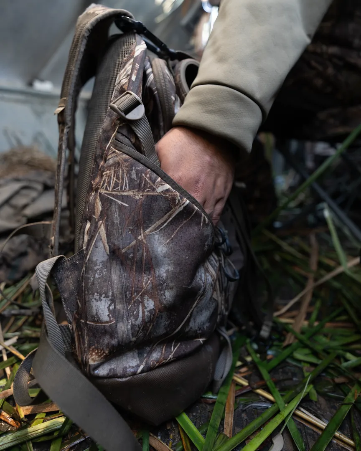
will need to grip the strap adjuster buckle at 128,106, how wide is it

31 millimeters.

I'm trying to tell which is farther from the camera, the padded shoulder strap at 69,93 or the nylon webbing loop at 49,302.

The padded shoulder strap.

